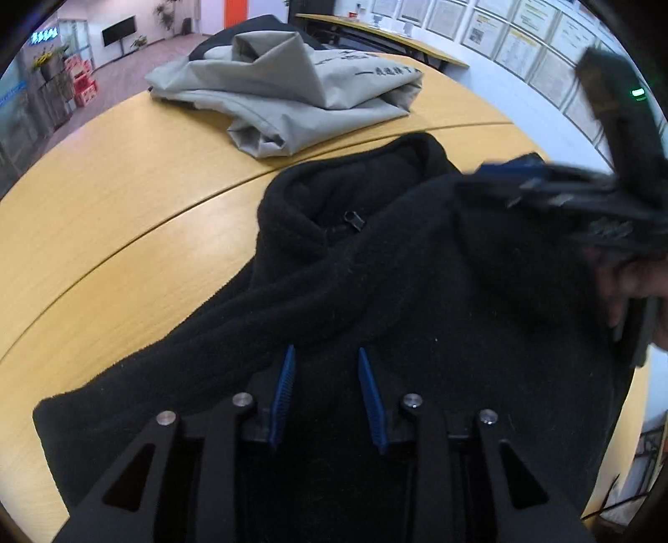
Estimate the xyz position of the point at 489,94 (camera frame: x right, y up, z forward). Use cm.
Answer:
(44.6, 52.4, 44.1)

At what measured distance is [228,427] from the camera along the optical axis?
0.203 feet

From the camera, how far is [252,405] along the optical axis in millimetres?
73

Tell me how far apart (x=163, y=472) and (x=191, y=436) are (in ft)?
0.063

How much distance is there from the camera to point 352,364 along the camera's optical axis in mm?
115

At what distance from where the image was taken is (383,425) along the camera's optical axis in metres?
0.069

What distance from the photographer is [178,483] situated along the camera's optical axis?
0.151 ft

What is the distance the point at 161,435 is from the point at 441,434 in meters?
0.081

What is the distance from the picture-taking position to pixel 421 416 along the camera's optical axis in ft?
0.221

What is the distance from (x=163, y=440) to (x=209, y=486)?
2.4 cm

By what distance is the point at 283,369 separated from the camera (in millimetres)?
95

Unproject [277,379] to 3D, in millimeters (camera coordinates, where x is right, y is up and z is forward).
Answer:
(-18, -34, 89)

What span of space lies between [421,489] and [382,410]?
0.109ft

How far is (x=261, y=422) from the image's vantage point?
0.227 feet

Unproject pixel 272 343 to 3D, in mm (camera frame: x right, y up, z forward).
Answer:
(-24, -26, 113)

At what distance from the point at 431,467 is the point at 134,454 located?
8.1cm

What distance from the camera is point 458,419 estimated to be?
6.9 centimetres
